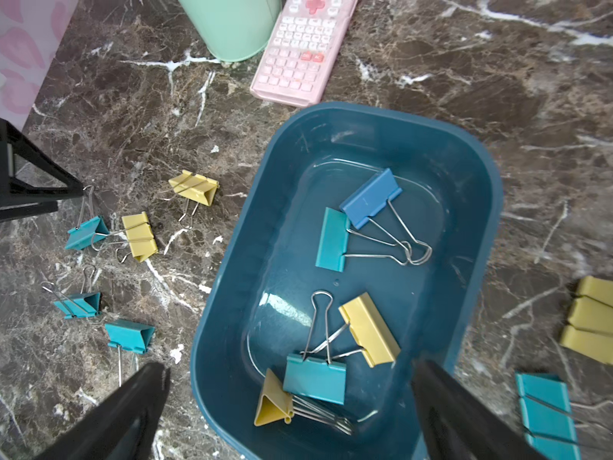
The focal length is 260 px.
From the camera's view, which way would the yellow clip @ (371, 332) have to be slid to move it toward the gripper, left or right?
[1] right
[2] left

2

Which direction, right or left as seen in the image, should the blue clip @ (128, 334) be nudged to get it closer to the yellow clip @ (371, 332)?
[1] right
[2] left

1

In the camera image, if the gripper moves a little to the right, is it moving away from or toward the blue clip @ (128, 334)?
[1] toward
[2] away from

2

